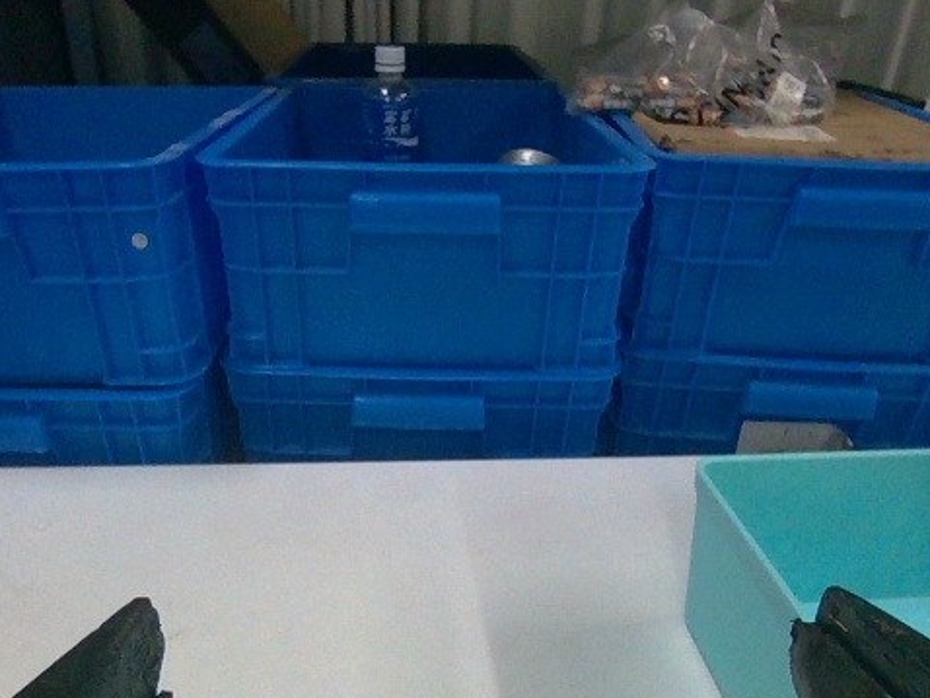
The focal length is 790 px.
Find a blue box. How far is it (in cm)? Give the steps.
Location: (465, 261)
Endpoints: (219, 222), (628, 227)
Span in the image = √((628 - 219)² + (227 - 222)²) = 409 px
Real span ≈ 28.8 cm
Depth = focal length · real span / span in the image = 790 · 28.8 / 409 = 55.6 cm
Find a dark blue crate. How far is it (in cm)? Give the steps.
Location: (767, 257)
Endpoints: (808, 358), (823, 160)
Span in the image = √((823 - 808)² + (358 - 160)²) = 199 px
Real span ≈ 15.8 cm
Depth = focal length · real span / span in the image = 790 · 15.8 / 199 = 62.7 cm
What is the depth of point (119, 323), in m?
0.55
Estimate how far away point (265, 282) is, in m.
0.58
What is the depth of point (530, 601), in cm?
46.5
